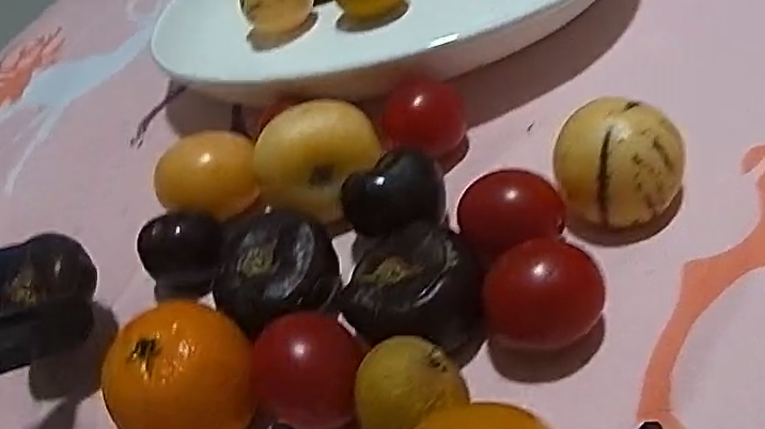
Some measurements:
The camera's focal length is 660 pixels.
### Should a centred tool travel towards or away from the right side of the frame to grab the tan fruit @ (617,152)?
towards

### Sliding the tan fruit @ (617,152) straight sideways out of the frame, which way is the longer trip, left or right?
left

